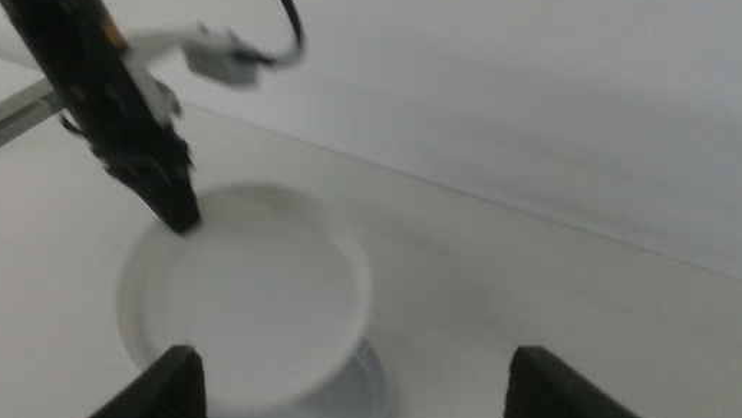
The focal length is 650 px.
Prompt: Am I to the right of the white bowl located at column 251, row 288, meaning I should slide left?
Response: Yes

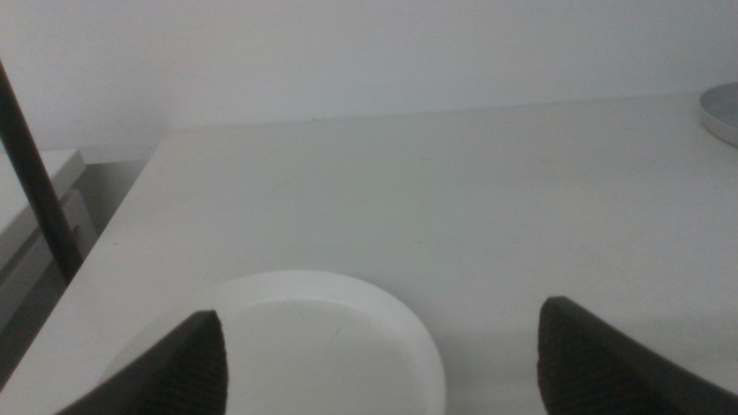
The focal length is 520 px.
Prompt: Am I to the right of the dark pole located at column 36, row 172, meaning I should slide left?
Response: Yes

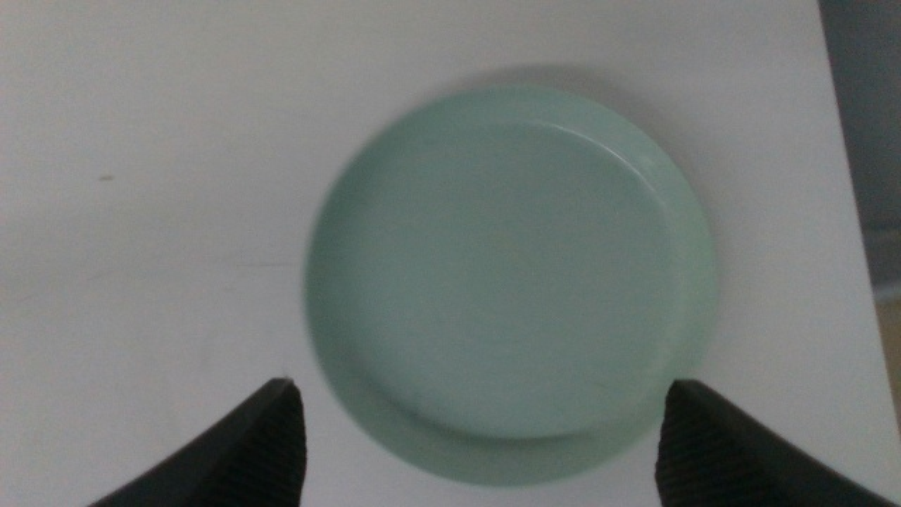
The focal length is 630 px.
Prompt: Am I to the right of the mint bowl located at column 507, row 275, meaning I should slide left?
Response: No

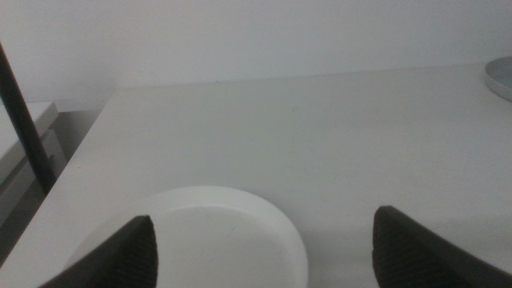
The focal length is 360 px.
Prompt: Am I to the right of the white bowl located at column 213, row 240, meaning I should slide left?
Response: Yes

